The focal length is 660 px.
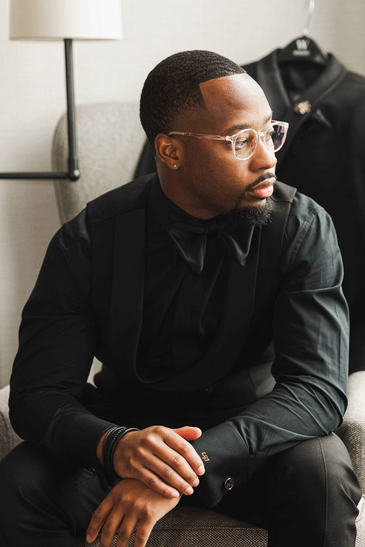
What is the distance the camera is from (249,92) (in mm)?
1209

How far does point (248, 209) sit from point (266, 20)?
3.31ft

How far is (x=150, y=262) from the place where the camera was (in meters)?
1.32

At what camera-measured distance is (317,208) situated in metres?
1.32

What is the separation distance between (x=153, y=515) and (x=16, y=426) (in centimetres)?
35

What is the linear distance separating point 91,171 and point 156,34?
49 cm

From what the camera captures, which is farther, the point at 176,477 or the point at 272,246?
the point at 272,246

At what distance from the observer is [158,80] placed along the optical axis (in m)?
1.27

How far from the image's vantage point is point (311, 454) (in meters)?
1.09

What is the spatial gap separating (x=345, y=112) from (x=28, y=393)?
103 centimetres

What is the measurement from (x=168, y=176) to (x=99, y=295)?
0.90 feet

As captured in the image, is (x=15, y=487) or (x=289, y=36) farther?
(x=289, y=36)

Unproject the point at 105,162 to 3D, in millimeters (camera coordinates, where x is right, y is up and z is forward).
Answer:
(-205, 297, 1767)

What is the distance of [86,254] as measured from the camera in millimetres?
1319

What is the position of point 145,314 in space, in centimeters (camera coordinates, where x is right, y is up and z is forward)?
(-7, -8, 131)

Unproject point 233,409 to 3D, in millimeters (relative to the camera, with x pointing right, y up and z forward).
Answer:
(100, -268, 1297)

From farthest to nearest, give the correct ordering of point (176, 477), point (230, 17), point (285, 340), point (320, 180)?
point (230, 17) → point (320, 180) → point (285, 340) → point (176, 477)

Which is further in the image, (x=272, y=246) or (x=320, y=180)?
(x=320, y=180)

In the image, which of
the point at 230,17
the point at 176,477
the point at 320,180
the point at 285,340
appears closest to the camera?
the point at 176,477

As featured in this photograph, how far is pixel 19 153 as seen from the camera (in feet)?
6.26

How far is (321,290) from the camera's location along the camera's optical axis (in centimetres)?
122

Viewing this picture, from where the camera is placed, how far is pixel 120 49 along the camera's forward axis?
1926 mm

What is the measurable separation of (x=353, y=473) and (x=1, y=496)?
594 millimetres
